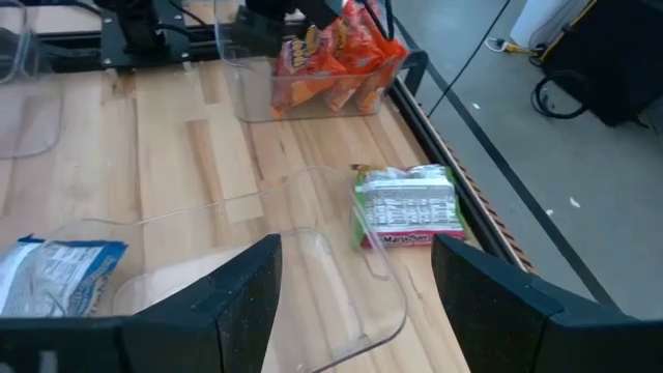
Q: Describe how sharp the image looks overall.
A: The image is somewhat soft and lacks fine detail, so the small print on the packaging can't be read.
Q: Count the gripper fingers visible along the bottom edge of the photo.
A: There are two gripper fingers along the bottom edge.
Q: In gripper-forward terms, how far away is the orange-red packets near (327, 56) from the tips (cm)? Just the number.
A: 40.6
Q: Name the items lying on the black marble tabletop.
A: The tabletop is light wood, not black marble; snack packets and clear bins are on it.
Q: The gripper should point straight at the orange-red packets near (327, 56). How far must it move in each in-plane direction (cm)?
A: 1.3 to the left / 6.3 up
